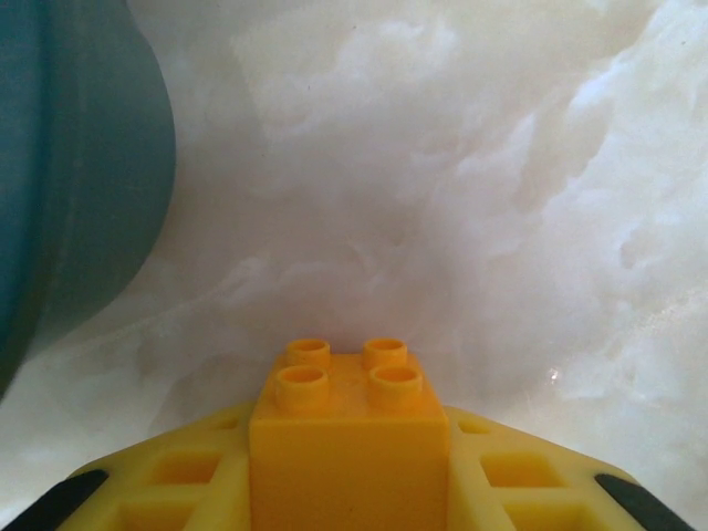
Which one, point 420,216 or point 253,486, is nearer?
point 253,486

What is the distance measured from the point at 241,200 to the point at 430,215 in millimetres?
42

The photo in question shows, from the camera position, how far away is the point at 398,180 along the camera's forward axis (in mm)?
97

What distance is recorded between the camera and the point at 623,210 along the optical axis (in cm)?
10.0

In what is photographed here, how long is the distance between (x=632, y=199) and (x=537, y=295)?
31mm

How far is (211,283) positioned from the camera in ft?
0.32

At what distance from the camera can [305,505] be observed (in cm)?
7.1

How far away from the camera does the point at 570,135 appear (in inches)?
3.83

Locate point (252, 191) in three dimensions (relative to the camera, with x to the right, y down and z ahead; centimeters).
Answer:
(-2.1, -1.7, 9.5)

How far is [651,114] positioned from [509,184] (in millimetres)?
36

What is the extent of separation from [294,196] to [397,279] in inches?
1.17

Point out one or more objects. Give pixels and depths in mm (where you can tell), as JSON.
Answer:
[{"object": "small yellow-orange studded plastic brick", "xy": [345, 431], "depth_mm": 69}, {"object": "dark teal plastic tub", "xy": [66, 166]}]

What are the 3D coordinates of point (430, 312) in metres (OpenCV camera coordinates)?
(0.020, 0.010, 0.101)

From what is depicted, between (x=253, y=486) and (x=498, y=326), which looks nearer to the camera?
(x=253, y=486)

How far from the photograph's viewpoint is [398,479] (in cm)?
7.1

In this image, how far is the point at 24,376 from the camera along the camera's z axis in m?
0.10

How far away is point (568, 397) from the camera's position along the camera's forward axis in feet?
0.35
